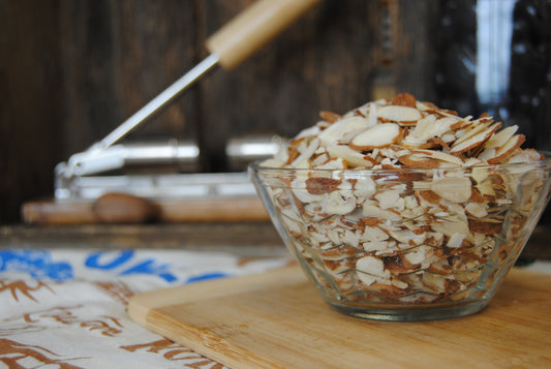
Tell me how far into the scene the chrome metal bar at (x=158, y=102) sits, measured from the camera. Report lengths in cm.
I'd estimate 60.0 centimetres.
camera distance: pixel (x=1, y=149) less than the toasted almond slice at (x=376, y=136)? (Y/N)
N
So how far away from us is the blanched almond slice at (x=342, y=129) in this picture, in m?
The blanched almond slice at (x=342, y=129) sits about 0.339 metres away.
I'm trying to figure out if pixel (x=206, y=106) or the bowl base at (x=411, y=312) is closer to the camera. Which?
The bowl base at (x=411, y=312) is nearer the lens.
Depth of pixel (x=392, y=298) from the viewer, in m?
0.329 metres, roughly.
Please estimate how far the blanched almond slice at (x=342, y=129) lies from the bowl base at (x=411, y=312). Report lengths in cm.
It's about 7.3 centimetres.
